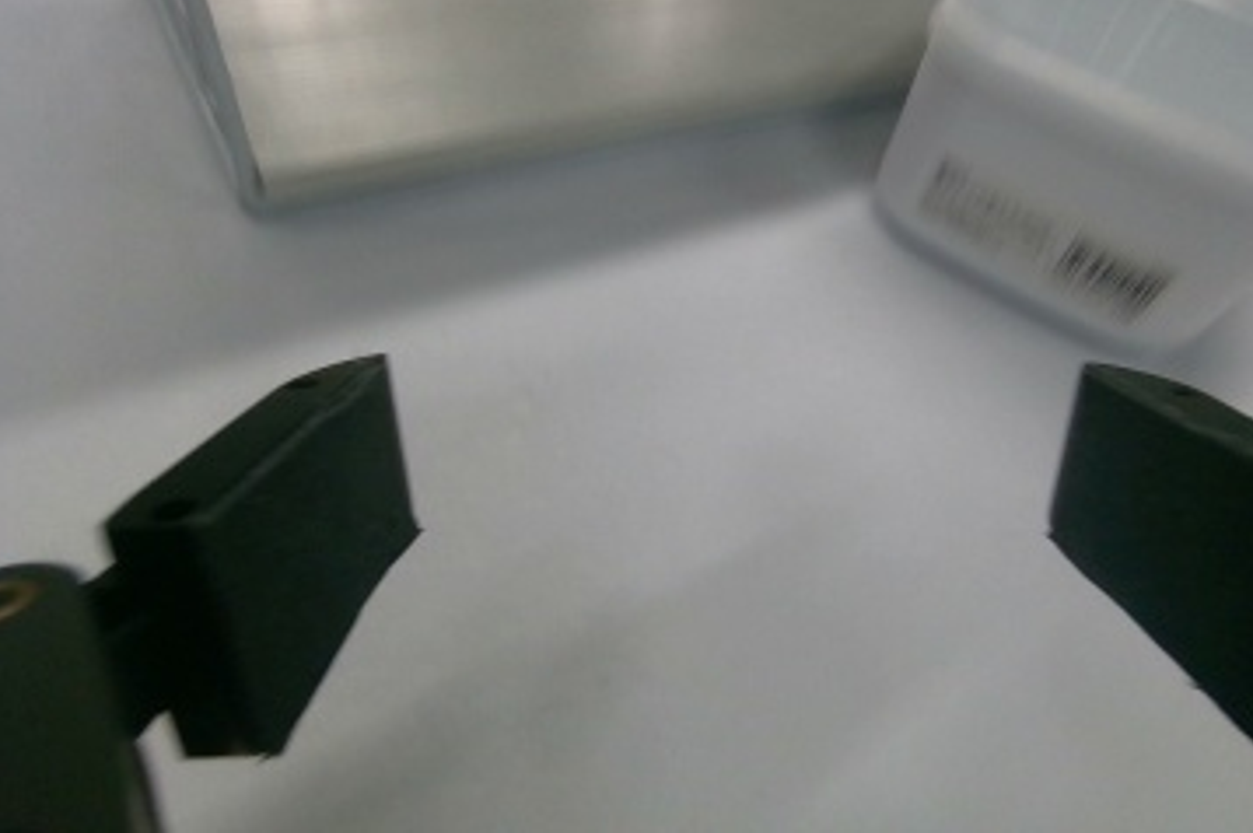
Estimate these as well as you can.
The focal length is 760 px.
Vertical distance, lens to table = 13.1 cm
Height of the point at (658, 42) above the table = 1.6 cm
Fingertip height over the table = 4.3 cm
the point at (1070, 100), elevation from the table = 4.3 cm
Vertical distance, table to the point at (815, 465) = 0.0 cm
